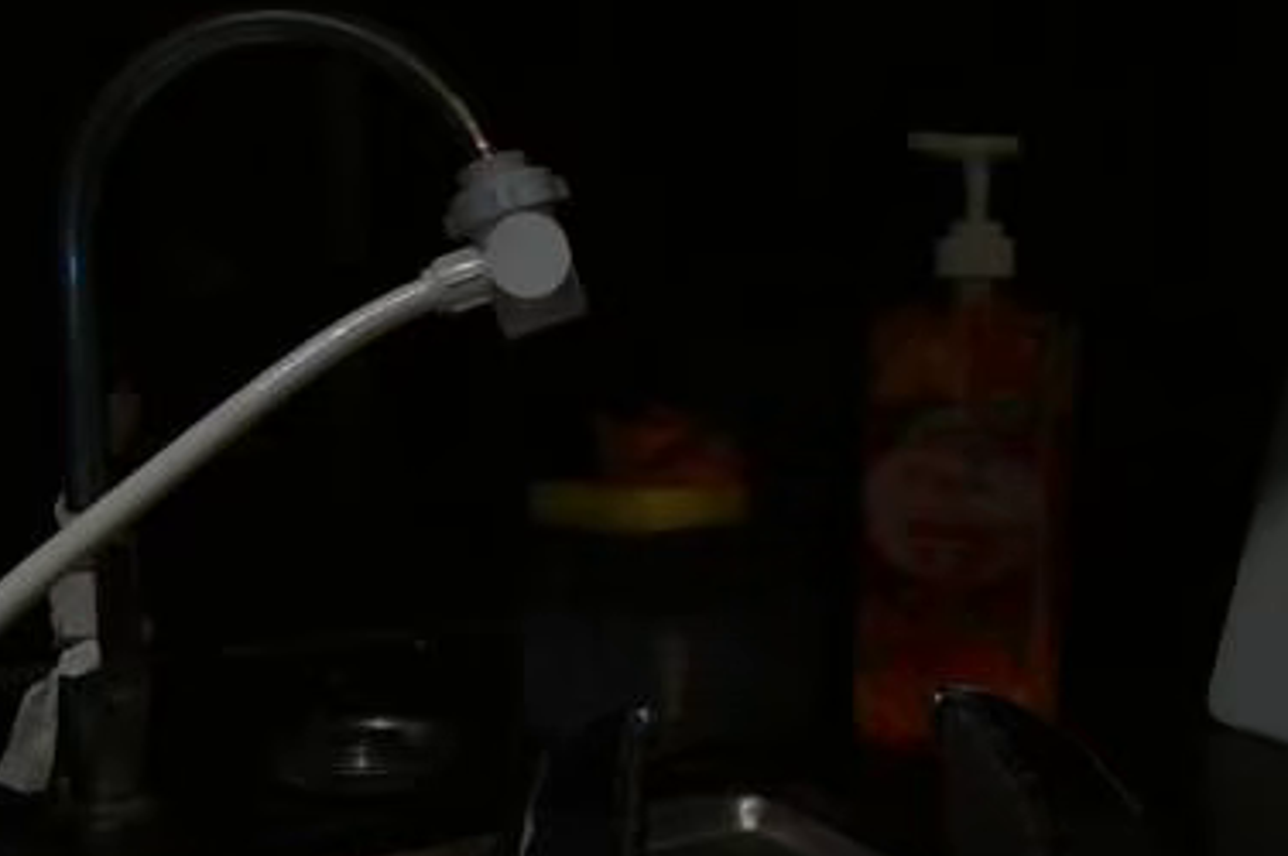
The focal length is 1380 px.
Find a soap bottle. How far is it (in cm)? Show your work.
Position in the image: (974, 368)
Opposite edges: (869, 439), (1061, 448)
Apparent span = √((1061 − 869)² + (448 − 439)²) = 192 px
Physical span ≈ 8.4 cm
Distance = focal length × physical span ÷ apparent span = 1380 × 8.4 ÷ 192 = 60.4 cm
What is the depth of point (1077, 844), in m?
0.082
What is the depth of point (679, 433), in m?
0.617
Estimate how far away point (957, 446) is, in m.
0.606
